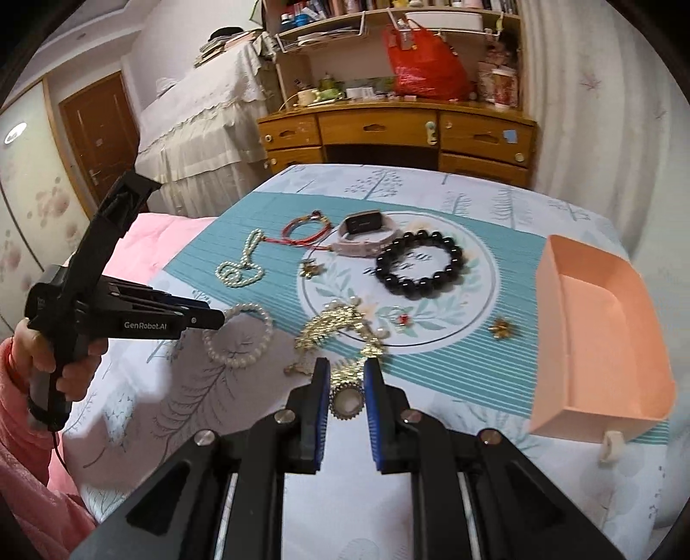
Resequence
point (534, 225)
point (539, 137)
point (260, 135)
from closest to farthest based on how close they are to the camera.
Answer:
point (534, 225) < point (539, 137) < point (260, 135)

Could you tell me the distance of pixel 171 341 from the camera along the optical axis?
229 millimetres

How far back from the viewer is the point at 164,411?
0.175 metres

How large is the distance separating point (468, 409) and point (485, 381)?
0.081 ft

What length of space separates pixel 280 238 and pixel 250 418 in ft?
0.727

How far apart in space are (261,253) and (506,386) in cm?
28.7

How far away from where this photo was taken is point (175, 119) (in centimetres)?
116.1

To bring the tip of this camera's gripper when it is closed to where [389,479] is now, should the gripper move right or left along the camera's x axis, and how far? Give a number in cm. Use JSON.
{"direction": "right", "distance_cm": 2.5}

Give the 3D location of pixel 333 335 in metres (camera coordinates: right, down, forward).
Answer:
(-0.010, 0.031, 0.209)

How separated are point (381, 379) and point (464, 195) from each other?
33.7 cm

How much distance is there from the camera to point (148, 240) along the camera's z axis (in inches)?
28.47

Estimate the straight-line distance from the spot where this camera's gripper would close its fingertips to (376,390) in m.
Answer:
0.036

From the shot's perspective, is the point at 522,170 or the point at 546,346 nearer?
the point at 546,346

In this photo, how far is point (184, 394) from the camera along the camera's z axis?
0.186m

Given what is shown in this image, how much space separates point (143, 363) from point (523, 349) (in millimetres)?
361

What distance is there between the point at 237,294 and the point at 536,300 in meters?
0.296

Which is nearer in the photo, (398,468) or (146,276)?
(398,468)

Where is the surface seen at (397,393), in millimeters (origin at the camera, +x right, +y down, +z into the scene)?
(20, 37, 95)

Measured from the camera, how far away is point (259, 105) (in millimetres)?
1049

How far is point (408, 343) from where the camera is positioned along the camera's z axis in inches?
7.63

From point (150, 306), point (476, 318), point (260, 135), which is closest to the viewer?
point (150, 306)

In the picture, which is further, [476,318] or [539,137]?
[539,137]

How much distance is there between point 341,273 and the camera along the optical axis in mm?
257

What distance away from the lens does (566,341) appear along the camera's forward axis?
0.390ft

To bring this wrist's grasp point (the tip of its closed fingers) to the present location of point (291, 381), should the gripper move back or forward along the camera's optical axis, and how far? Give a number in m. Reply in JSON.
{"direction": "forward", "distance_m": 0.057}

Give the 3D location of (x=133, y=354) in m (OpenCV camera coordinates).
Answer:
(-0.245, 0.067, 0.225)

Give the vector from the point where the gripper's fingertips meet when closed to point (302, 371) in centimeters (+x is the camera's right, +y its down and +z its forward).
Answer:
(-3.4, 1.9, 6.1)
